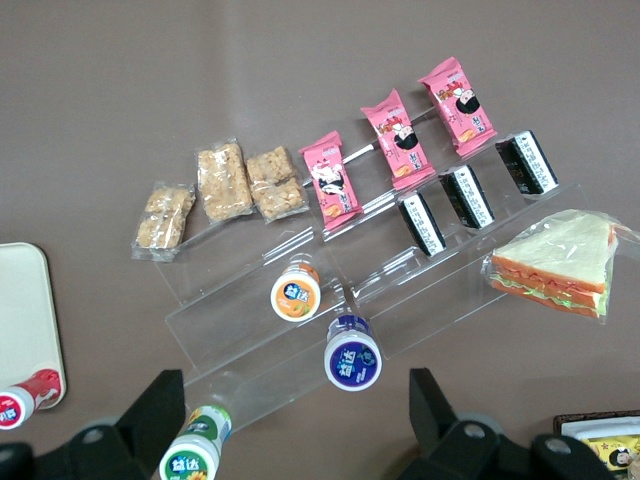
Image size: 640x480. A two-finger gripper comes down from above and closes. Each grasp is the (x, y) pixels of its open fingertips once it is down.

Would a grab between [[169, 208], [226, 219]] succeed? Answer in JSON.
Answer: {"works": false, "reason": "finger_hits_object"}

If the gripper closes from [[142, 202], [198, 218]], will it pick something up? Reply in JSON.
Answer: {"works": true}

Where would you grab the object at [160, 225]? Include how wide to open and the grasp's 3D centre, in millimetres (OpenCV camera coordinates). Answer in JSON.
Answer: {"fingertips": [[138, 214], [194, 228]], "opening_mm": 85, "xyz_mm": [-235, -28, 572]}

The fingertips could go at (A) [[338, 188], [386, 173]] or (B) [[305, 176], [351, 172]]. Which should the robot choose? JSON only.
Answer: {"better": "B", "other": "finger_hits_object"}

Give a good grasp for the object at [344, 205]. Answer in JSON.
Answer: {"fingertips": [[308, 189], [353, 173]]}

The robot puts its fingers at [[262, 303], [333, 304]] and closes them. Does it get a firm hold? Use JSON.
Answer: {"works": true}

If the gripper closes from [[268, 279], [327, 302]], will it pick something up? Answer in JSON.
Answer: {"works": true}

